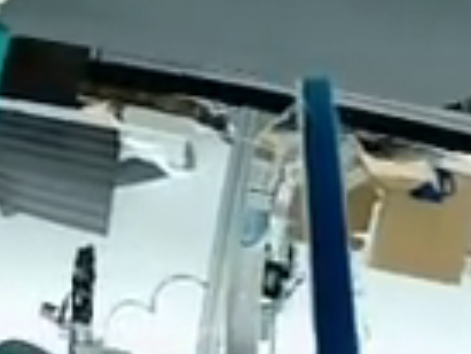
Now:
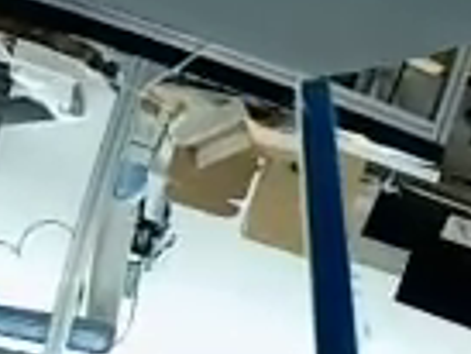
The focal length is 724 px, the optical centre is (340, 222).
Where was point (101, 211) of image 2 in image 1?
[230, 260]
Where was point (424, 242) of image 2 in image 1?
out of view
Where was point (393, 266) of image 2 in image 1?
out of view
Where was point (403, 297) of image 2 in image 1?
out of view
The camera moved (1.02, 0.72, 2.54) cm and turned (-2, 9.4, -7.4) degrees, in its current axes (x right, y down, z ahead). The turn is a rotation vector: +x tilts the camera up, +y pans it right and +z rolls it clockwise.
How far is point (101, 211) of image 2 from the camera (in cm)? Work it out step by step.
In image 1: (230, 260)
Lens distortion: too large to triangulate
Estimated depth ≈ 135.7 cm
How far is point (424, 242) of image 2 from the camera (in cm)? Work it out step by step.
In image 1: out of view, so can't triangulate
Estimated depth ≈ 316.6 cm
